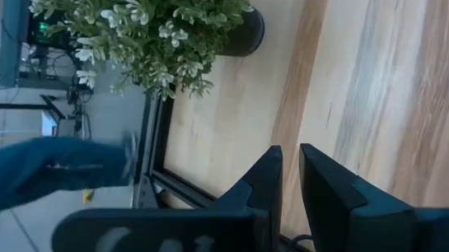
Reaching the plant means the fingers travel 0.089 m left, 0.057 m up and 0.107 m forward.
